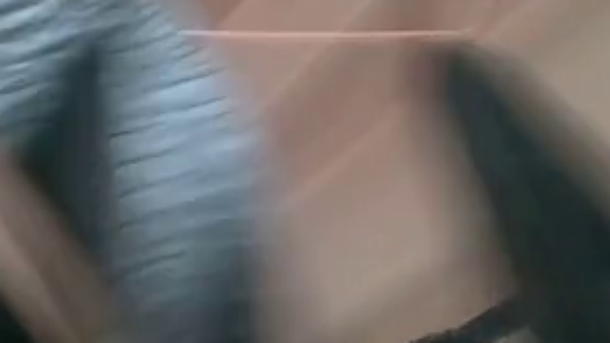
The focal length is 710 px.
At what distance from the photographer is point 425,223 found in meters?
0.68

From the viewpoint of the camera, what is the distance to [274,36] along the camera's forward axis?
25.59 inches

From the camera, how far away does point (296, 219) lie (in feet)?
2.41

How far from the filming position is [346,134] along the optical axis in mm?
667

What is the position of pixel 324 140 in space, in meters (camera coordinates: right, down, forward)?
(0.018, -0.030, 0.681)

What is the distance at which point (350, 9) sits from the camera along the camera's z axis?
0.61 meters

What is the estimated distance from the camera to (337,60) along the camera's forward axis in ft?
2.09

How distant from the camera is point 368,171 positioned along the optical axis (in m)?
0.68

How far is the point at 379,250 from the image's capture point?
2.325ft

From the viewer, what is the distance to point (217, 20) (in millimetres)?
669
